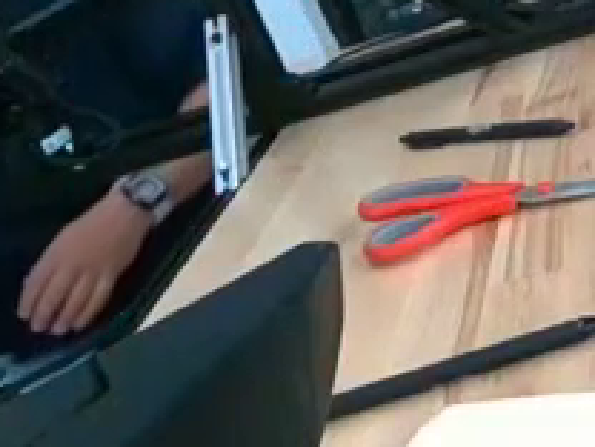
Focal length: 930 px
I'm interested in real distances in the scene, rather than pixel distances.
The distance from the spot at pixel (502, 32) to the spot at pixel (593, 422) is 471 mm.
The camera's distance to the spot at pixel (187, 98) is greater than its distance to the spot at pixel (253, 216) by 275 mm.
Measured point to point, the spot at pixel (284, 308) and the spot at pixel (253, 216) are 590 mm apart.
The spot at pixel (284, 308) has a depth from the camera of 94 mm.
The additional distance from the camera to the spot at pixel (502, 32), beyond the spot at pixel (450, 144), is 105 mm.
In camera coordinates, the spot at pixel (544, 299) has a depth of 430 mm.
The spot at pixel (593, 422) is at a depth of 338 mm.
